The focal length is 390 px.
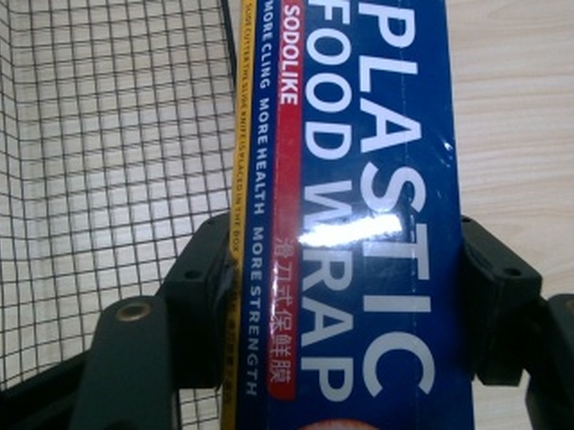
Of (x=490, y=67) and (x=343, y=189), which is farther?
(x=490, y=67)

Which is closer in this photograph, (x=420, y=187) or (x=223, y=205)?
(x=420, y=187)

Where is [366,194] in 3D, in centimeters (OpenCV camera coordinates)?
(1.7, -0.4, 8.5)

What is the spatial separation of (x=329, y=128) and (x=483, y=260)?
0.141 ft

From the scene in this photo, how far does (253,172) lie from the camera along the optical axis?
8.7 cm

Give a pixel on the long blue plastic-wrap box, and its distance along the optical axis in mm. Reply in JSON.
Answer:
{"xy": [357, 178], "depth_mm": 85}

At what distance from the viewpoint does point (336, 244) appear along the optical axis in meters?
0.081

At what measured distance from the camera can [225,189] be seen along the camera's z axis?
0.863 ft

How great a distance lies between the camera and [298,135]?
3.40 inches

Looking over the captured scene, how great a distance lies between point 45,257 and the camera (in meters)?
0.253

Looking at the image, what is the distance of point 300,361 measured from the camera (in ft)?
0.248

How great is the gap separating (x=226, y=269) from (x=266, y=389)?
25 mm

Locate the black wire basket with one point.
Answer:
(78,133)

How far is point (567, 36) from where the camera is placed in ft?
0.937

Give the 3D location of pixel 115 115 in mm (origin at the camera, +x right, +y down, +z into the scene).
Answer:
(-116, -68, 266)

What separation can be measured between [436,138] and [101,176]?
23.3cm

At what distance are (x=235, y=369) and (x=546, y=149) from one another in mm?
289

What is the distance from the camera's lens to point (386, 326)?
0.258 ft
